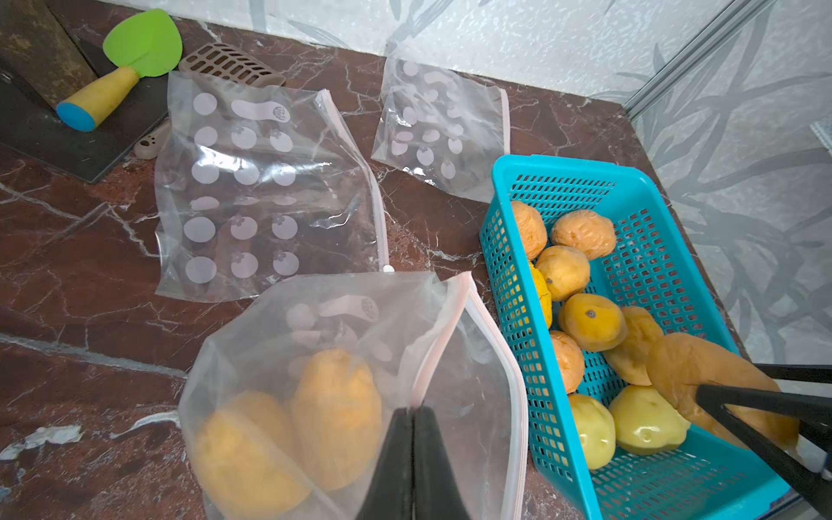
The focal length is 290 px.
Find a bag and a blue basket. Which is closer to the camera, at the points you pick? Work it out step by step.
Bag: at (270, 197), depth ≈ 32.7 cm
Blue basket: at (709, 479), depth ≈ 28.3 cm
Depths: 28.3 < 32.7
Answer: blue basket
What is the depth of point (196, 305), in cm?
27.6
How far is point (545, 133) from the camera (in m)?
0.55
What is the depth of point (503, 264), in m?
0.34
